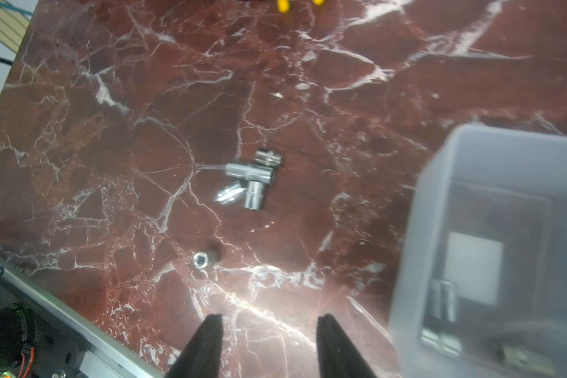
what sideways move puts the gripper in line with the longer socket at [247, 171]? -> Probably 21 millimetres to the left.
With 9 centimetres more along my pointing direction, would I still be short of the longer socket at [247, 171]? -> yep
